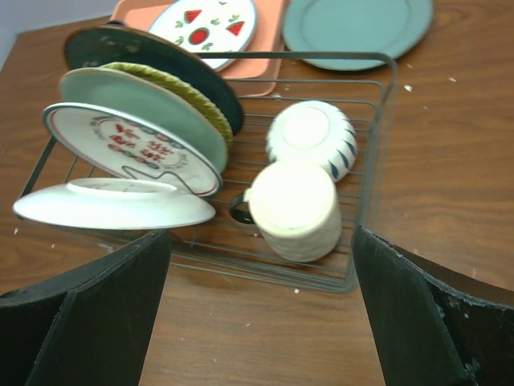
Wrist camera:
Among the dark teal plate at (152,60) and the cream mug at (293,205), the end effector's fingertips are closer to the cream mug.
The lateral offset of the striped white bowl at (309,137) from the gripper fingertips is 5.2 cm to the right.
Measured left/right from the fingertips, the plain white dish at (112,205) sits 13.9 cm to the left.
The along-axis distance from the fingertips to the striped white bowl at (309,137) works out to 19.5 cm.
